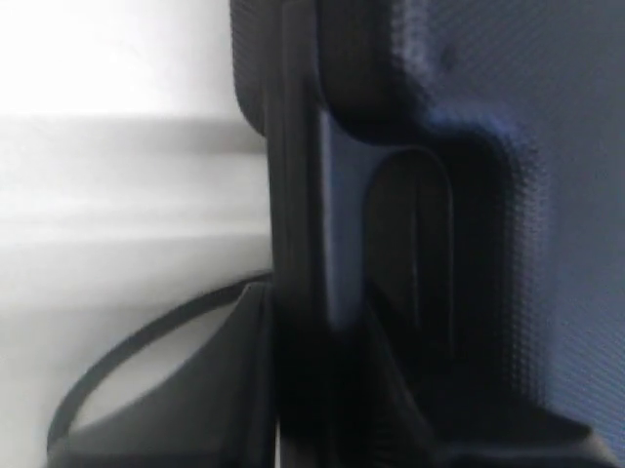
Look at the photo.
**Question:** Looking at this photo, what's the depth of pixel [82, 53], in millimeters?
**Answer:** 172mm from the camera.

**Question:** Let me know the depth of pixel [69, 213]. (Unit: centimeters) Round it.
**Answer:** It's roughly 18cm from the lens.

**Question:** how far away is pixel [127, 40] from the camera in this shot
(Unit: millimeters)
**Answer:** About 176mm from the camera.

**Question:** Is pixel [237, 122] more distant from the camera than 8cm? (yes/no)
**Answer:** Yes.

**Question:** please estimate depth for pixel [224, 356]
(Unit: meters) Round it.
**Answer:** I'd say 0.08m.

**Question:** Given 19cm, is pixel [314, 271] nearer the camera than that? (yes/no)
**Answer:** Yes.

